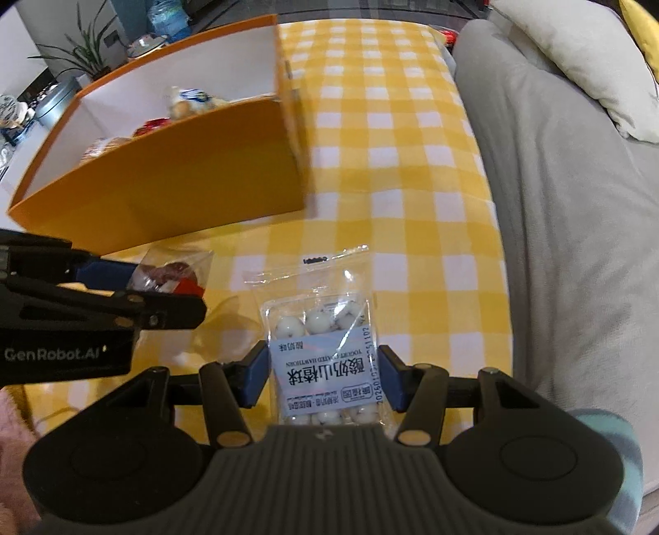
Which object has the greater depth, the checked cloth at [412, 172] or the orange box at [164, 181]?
the checked cloth
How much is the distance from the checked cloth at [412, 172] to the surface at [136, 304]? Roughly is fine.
25 centimetres
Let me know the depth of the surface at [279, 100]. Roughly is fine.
16 centimetres
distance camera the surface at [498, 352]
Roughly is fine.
20 centimetres
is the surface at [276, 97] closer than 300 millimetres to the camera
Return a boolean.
true
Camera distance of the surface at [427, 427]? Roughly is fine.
6 centimetres
